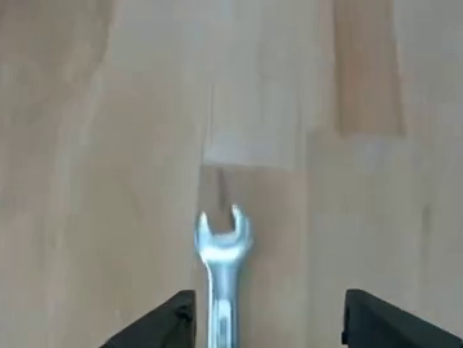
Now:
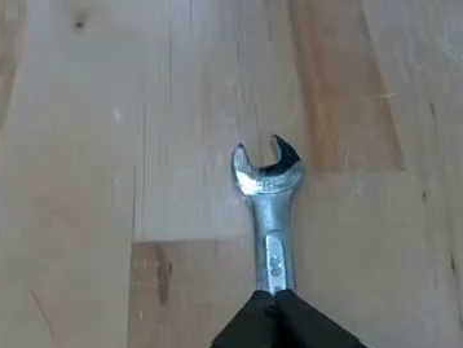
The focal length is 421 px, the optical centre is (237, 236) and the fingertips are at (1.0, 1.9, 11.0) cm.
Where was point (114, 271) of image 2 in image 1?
[187, 182]
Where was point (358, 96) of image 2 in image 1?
[378, 70]
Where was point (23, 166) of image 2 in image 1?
[120, 96]
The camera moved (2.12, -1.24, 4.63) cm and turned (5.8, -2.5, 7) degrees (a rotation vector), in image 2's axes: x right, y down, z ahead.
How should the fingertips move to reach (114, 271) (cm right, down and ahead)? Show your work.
In image 1: (187, 182)
Lens distortion: small
Without the rotation = (187, 182) rotated by (-5.8, 2.5, -7) degrees = (202, 230)
Parallax in x = 202 − 114 = 88 px
Pixels from centre = 202 − 237 = -35 px
Depth = (focal length × move right − pixels from centre × move ahead) / parallax = (421 × 2.12 − (-35) × 4.63) / 88 = (892.52 − (-162.05)) / 88 = 1054.57 / 88 = 12.0 cm
Right of the camera = (x − centre x) × depth / focal length = (114 − 237) × 12.0 / 421 = -3.5 cm
Down from the camera = (y − centre y) × depth / focal length = (271 − 236) × 12.0 / 421 = 1.0 cm
Offset = (right, down, depth) − fingertips = (-3.5, 1.0, 12.0) − (1.0, 1.9, 11.0) = (-4.5, -0.9, 1.0) cm
Would the fingertips close on that exact spot? maybe
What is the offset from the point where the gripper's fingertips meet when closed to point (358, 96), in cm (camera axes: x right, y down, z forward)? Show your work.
In image 1: (378, 70)
Lens distortion: small
Without the rotation = (378, 70) rotated by (-5.8, 2.5, -7) degrees = (375, 99)
Parallax in x = 375 − 358 = 17 px
Pixels from centre = 375 − 237 = 138 px
Depth = (focal length × move right − pixels from centre × move ahead) / parallax = (421 × 2.12 − 138 × 4.63) / 17 = (892.52 − 638.94) / 17 = 253.58 / 17 = 14.9 cm
Right of the camera = (x − centre x) × depth / focal length = (358 − 237) × 14.9 / 421 = 4.3 cm
Down from the camera = (y − centre y) × depth / focal length = (96 − 236) × 14.9 / 421 = -5.0 cm
Offset = (right, down, depth) − fingertips = (4.3, -5.0, 14.9) − (1.0, 1.9, 11.0) = (3.3, -6.9, 3.9) cm
Would the fingertips close on that exact spot? no
